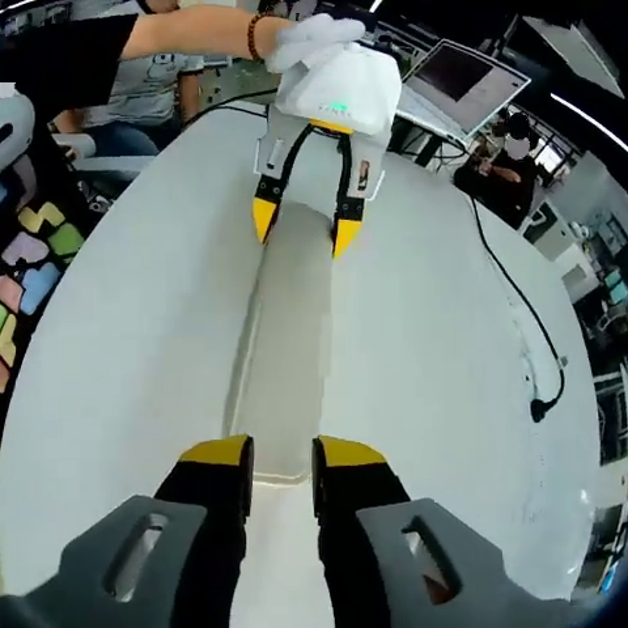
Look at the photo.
Q: Could you tell me the width of the case? Round it. Tell me briefly.
A: I'd put it at 2 inches.
Q: Estimate depth: the case. Round it. Tell me briefly.
A: Roughly 7 inches.
